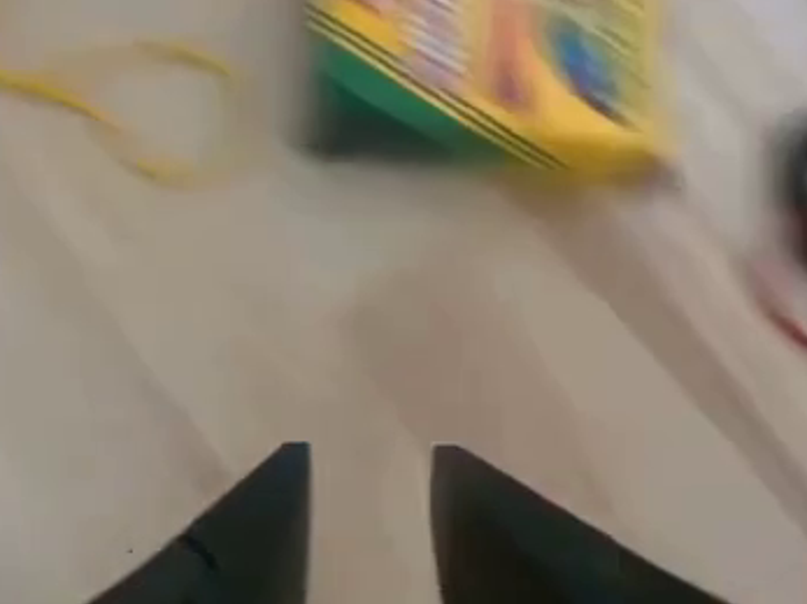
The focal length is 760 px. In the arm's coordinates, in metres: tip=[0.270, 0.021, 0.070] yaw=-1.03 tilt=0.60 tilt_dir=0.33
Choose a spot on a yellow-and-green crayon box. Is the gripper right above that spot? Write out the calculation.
Yellow-and-green crayon box: pixel (482, 17)
Where the gripper would land: (307, 490)
Offset right in the picture ≈ 0.043 m
Offset up in the picture ≈ 0.122 m
Picture right, in the arm's axes = (cos(yaw), sin(yaw)) = (cos(-1.03), sin(-1.03)) = (0.515, -0.857)
Picture up, in the arm's axes = (-sin(yaw), cos(yaw)) = (0.857, 0.515)
Move = offset right * picture right + offset up * picture up = 0.043 * (0.515, -0.857) + 0.122 * (0.857, 0.515) = (0.127, 0.026) m
New position = tip + move = (0.270, 0.021) + (0.127, 0.026) = (0.397, 0.047) m
Length of the move = sqrt(0.127^2 + 0.026^2) = 0.130 m
Lined up (within 0.02 m)? 0.130 >= 0.02, so no
